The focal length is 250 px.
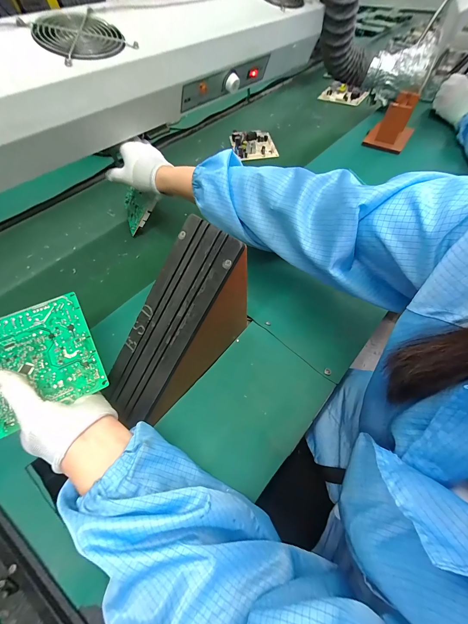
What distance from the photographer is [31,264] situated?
19.93 inches

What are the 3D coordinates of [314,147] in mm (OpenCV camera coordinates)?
(270, -554, 837)

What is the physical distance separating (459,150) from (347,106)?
1.256 feet

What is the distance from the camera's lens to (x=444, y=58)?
30.58 inches

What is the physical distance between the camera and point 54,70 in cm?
32.6

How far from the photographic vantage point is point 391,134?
0.69m

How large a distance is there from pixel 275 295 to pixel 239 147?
49.2 centimetres

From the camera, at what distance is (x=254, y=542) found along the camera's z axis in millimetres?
236

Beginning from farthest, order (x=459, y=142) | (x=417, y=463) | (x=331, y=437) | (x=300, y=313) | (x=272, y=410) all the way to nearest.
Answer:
(x=459, y=142), (x=331, y=437), (x=300, y=313), (x=272, y=410), (x=417, y=463)

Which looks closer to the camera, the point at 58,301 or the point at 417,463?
the point at 417,463

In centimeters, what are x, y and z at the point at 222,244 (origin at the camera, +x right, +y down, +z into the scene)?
(-1.2, -6.8, 25.2)

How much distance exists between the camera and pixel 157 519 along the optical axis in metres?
0.20

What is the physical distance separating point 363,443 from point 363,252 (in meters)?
0.21

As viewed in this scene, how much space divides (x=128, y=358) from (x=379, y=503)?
294mm

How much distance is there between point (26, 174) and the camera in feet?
1.36

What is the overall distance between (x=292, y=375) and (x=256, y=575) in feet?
0.68

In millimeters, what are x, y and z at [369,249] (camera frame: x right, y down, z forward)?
(140, -65, 258)

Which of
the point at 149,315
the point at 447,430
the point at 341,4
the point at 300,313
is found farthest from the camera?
the point at 341,4

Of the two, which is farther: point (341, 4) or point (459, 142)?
point (459, 142)

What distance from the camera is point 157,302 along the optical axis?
287mm

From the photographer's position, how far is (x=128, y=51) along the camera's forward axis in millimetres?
356

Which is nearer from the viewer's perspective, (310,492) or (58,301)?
(58,301)

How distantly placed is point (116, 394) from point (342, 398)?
40.2 cm
